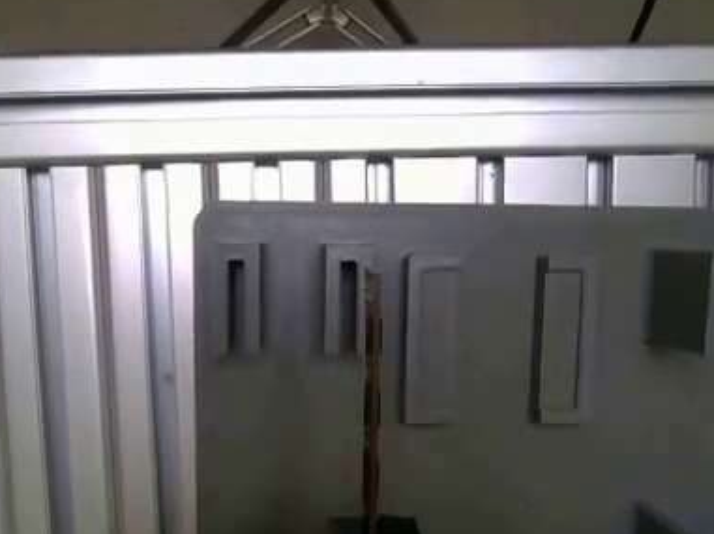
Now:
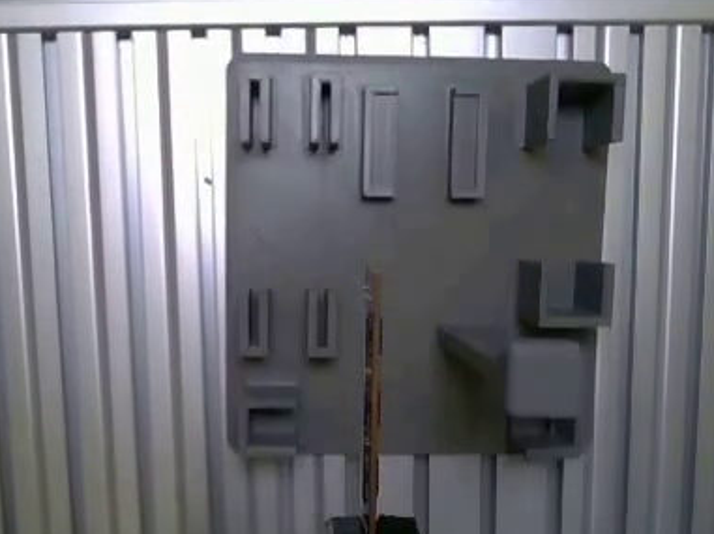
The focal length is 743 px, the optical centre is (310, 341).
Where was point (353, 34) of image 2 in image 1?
[387, 165]
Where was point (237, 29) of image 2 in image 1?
[210, 161]
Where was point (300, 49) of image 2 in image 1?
[308, 194]
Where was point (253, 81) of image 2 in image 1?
[235, 261]
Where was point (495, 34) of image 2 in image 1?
[601, 164]
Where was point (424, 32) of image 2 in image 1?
[495, 162]
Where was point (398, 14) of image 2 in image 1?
[456, 137]
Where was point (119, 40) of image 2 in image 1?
[30, 176]
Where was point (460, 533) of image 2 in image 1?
out of view
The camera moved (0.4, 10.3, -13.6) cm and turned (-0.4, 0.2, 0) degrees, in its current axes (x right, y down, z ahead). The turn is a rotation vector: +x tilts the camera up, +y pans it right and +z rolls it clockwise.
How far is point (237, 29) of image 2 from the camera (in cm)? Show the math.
In image 1: (210, 161)
Lens distortion: small
Without the rotation = (210, 161) rotated by (0.4, -0.2, 0) degrees = (207, 155)
Shift in y = 155 - 29 = 126 px
Pixels from centre = 155 - 341 = -186 px
Depth = (focal length * move down - pixels from centre * move ahead) / shift = (743 * 10.3 - (-186) * (-13.6)) / 126 = (7652.9 - 2529.6) / 126 = 5123.3 / 126 = 40.7 cm
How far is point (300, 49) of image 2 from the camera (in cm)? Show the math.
In image 1: (308, 194)
Lens distortion: small
Without the rotation = (308, 194) rotated by (0.4, -0.2, 0) degrees = (305, 189)
Shift in y = 189 - 49 = 140 px
Pixels from centre = 189 - 341 = -152 px
Depth = (focal length * move down - pixels from centre * move ahead) / shift = (743 * 10.3 - (-152) * (-13.6)) / 140 = (7652.9 - 2067.2) / 140 = 5585.7 / 140 = 39.9 cm
